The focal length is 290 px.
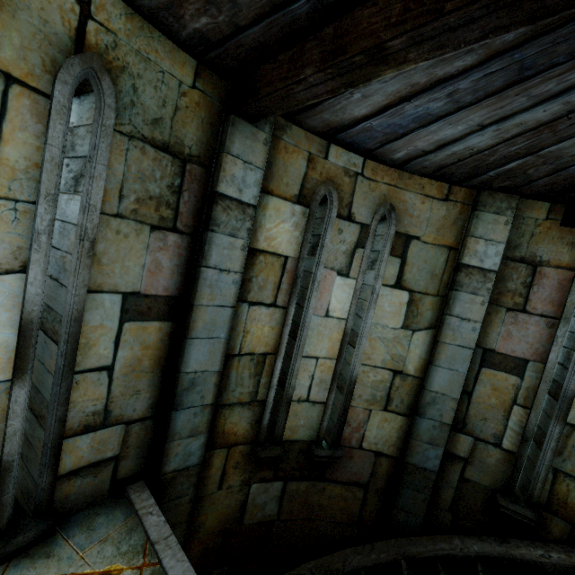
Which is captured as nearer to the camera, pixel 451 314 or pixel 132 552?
pixel 132 552

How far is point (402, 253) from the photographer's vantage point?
3.99 meters

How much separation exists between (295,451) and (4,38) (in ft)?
15.7

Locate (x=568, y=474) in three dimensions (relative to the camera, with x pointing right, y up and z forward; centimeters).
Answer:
(362, -241, 370)

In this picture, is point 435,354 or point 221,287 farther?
point 435,354

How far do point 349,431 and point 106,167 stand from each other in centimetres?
431

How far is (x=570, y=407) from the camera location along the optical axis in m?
3.67

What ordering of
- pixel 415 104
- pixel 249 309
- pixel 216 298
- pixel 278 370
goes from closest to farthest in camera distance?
pixel 415 104
pixel 216 298
pixel 249 309
pixel 278 370

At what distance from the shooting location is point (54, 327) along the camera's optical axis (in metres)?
2.25

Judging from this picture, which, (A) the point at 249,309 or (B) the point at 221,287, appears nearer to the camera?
(B) the point at 221,287

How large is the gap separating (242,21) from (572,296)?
4.72m

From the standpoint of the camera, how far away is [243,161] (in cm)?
285

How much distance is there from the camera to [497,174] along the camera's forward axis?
130 inches

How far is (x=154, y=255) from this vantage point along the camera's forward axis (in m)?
2.60

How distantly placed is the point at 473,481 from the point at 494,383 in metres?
1.46

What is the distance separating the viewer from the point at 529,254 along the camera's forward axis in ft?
12.6

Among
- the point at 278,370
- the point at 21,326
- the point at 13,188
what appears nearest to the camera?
the point at 13,188

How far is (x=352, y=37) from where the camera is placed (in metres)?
1.65

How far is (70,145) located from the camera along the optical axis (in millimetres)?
2232

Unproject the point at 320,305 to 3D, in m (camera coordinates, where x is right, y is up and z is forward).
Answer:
(0.44, -0.25, 3.84)

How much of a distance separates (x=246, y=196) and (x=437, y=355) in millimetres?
3340

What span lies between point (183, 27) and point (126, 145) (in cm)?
96

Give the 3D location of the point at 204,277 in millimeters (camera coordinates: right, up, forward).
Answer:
(-825, 103, 2854)
